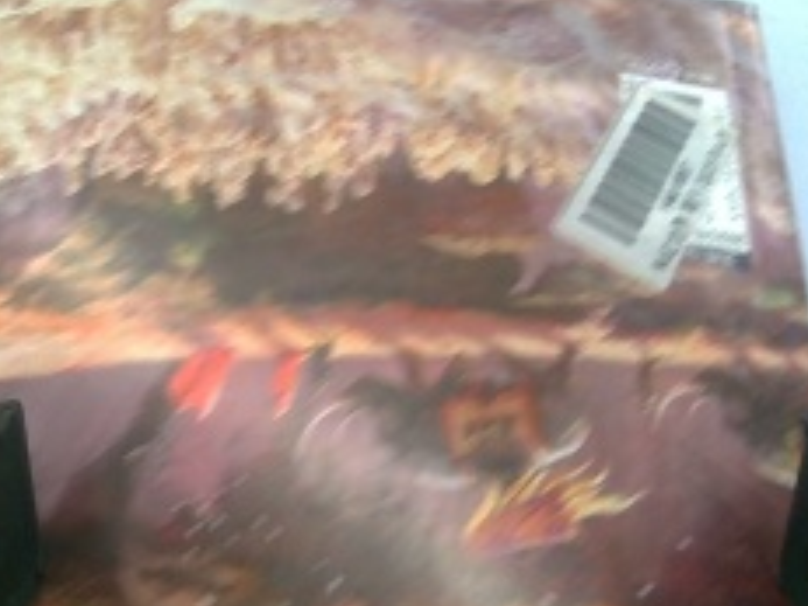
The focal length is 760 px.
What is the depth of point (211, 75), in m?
0.133
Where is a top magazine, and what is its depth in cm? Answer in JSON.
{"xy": [341, 222], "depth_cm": 11.6}
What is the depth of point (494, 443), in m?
0.099
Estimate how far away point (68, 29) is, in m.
0.136
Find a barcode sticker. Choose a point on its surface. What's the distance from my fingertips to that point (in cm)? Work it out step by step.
Where the fingertips would meet: pixel (401, 424), depth ≈ 11.2 cm
Barcode sticker: pixel (627, 218), depth ≈ 12.5 cm
Forward = object depth - fingertip depth = 12.5 - 11.2 = 1.3 cm
Right of the fingertips ≈ 3.8 cm
Down from the fingertips ≈ -3.3 cm
Distance = sqrt(forward^2 + right^2 + down^2) = sqrt(1.3^2 + 3.8^2 + (-3.3)^2) = 5.2 cm
